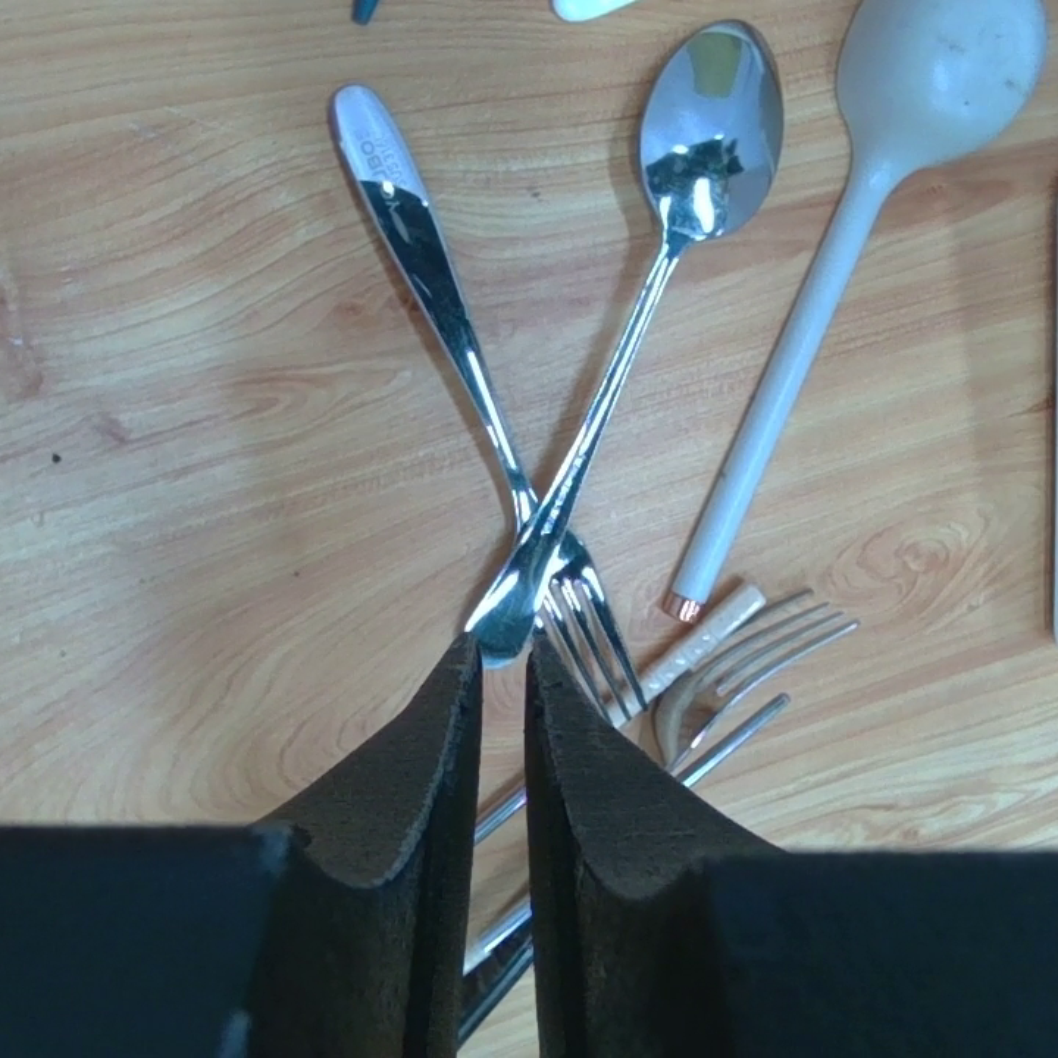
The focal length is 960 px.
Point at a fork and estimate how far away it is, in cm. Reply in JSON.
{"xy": [791, 629], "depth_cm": 27.3}
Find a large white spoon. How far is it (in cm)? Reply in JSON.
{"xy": [941, 56], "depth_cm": 21.6}
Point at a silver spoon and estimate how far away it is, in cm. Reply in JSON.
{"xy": [711, 112], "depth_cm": 22.5}
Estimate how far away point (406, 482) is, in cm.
23.5
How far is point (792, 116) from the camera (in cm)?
23.8
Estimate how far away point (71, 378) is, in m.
0.21
